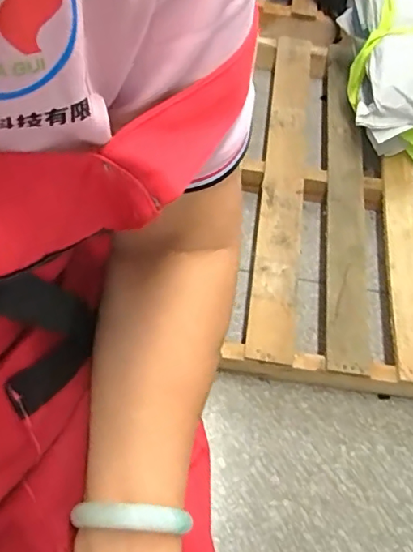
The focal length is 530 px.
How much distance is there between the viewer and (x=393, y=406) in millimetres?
1121

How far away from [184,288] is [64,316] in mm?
72

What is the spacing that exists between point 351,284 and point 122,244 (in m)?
0.87

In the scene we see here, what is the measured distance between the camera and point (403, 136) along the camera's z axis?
1.28 meters

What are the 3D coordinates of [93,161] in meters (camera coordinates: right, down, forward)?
(-0.043, -0.044, 0.198)

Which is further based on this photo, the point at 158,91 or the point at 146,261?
the point at 146,261

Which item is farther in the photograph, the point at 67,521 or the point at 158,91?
the point at 67,521

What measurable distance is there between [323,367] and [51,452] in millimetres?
792

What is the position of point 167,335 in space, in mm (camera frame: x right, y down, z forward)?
(-24, 34, 318)

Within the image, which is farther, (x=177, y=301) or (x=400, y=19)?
(x=400, y=19)

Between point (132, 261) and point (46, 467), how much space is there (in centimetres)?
13.1

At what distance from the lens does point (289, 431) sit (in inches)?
42.59

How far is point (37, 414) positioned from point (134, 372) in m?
0.06

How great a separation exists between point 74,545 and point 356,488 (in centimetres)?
83.7

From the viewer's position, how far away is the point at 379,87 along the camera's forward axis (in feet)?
3.76

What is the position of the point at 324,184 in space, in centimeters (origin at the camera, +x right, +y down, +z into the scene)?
(28.8, -22.8, 128.9)

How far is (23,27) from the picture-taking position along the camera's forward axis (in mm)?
145

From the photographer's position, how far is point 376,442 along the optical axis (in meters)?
1.08

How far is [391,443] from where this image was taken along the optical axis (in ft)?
3.55

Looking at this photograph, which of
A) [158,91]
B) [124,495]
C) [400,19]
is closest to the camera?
[158,91]

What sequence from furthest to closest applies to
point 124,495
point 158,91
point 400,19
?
point 400,19
point 124,495
point 158,91

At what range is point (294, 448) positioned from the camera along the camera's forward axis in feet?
3.50

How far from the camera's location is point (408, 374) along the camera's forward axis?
1.05 m
